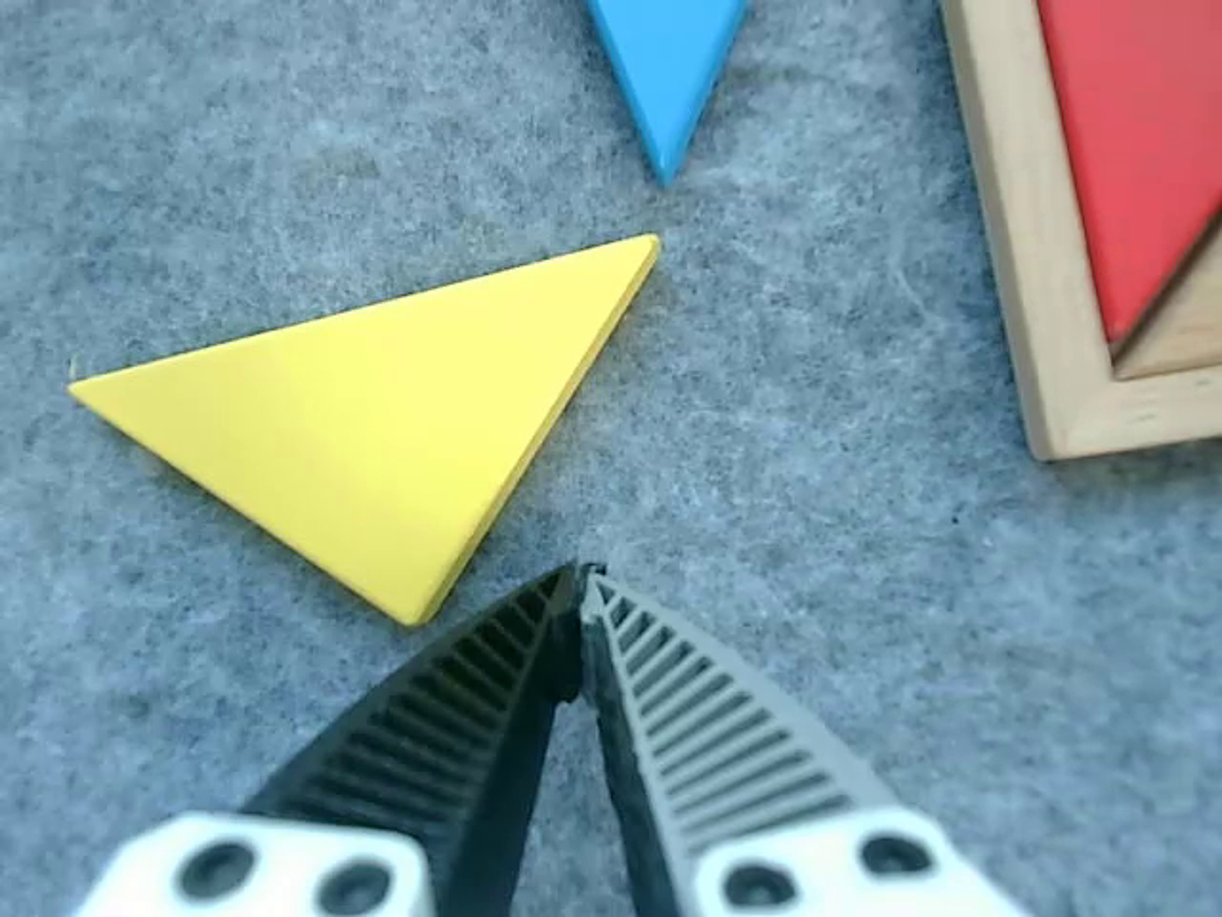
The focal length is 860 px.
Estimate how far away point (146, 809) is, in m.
0.133
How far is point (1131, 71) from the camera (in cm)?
11.5
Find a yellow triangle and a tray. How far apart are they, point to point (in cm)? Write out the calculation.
Yellow triangle: pixel (384, 430), depth ≈ 12.5 cm
Tray: pixel (1012, 251), depth ≈ 11.7 cm
Gap across the image ≈ 9.0 cm
Depth gap = 12.5 - 11.7 = 0.8 cm
Total distance = √(gap across the image² + depth gap²) = √(9.0² + 0.8²) = 9.0 cm
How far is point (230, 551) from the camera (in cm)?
13.5
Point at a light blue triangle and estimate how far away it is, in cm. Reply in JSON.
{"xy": [667, 58], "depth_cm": 12.4}
